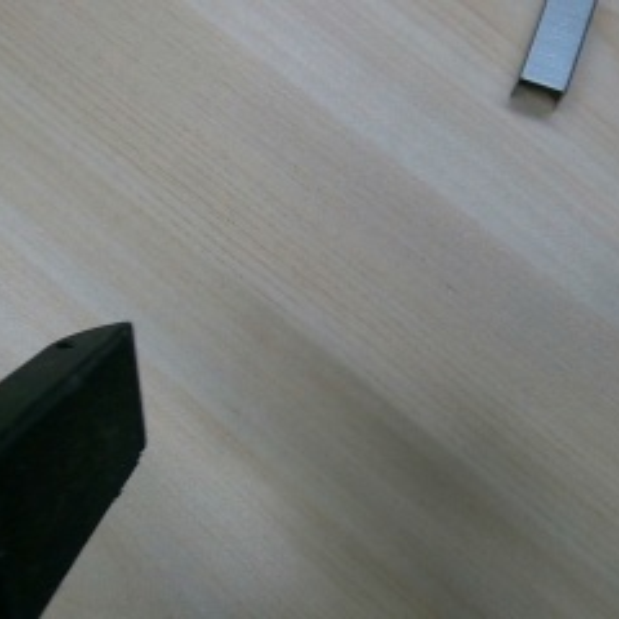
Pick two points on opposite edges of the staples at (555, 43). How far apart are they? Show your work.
Physical size: about 1.3 cm
Edges: (533, 36), (579, 52)
Apparent size = sqrt((579 - 533)^2 + (52 - 36)^2) = 49 px
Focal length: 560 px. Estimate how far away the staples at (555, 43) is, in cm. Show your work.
Depth = focal length * physical size / apparent size = 560 * 1.3 / 49 = 14.9 cm
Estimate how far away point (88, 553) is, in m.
0.137
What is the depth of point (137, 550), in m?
0.137
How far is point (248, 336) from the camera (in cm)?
14.4
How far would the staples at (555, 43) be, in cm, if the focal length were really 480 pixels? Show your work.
Depth = focal length * physical size / apparent size = 480 * 1.3 / 49 = 12.7 cm
